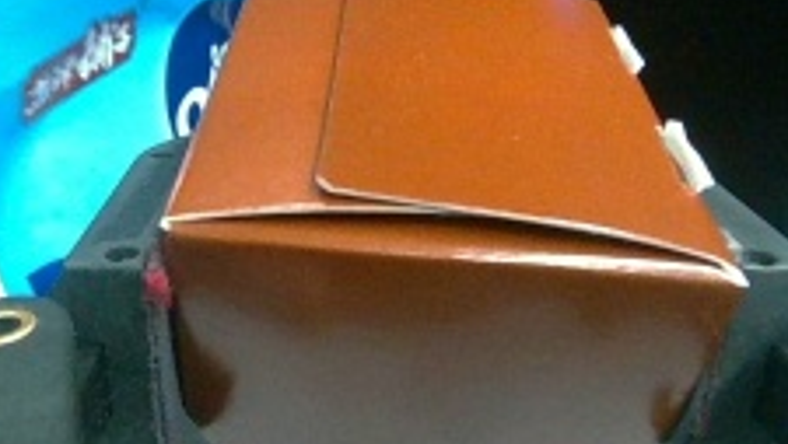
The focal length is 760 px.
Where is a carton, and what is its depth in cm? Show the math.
Location: (460, 281)
Endpoints: (173, 276), (740, 276)
Span in the image = 740 - 173 = 567 px
True span: about 5.3 cm
Depth = focal length * true span / span in the image = 760 * 5.3 / 567 = 7.1 cm
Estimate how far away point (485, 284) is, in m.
0.070
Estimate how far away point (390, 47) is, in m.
0.100
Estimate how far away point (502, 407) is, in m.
0.079
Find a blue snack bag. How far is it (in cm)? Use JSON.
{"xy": [89, 54], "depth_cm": 15.3}
